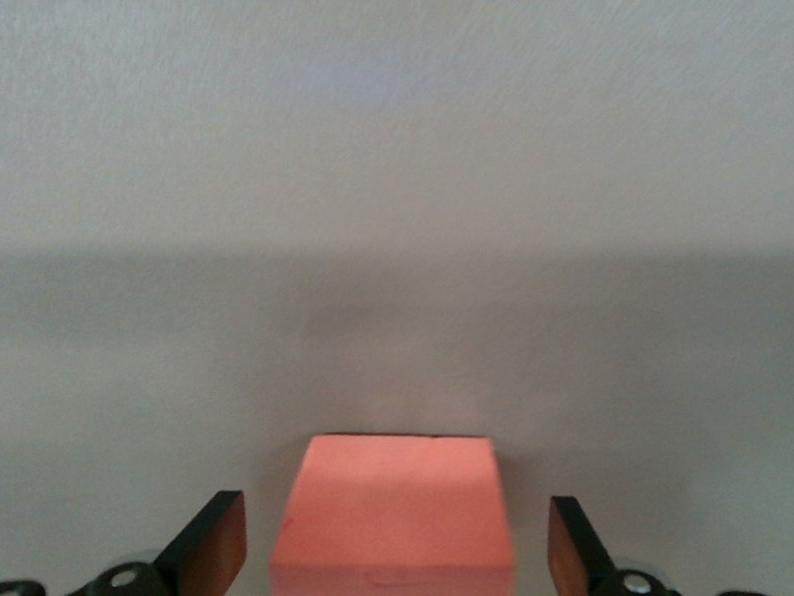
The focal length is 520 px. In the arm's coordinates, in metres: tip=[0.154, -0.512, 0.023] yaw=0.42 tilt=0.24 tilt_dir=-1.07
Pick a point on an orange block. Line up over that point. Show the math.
Orange block: pixel (395, 534)
Spot straight below the gripper: (398, 521)
Error right in the picture ≈ 0.001 m
Error up in the picture ≈ 0.012 m, ignoring height (the point only appears below the landing spot because of the viewpoint)
Picture right, in the arm's axes = (cos(yaw), sin(yaw)) = (cos(0.42), sin(0.42)) = (0.913, 0.408)
Picture up, in the arm's axes = (-sin(yaw), cos(yaw)) = (-0.408, 0.913)
Move = error right * picture right + error up * picture up = 0.001 * (0.913, 0.408) + 0.012 * (-0.408, 0.913) = (-0.004, 0.011) m
Goal = tip + move = (0.154, -0.512) + (-0.004, 0.011) = (0.150, -0.501) m
Length of the move = sqrt((-0.004)^2 + 0.011^2) = 0.012 m
Already lined up (within 0.02 m)? 0.012 < 0.02, so yes
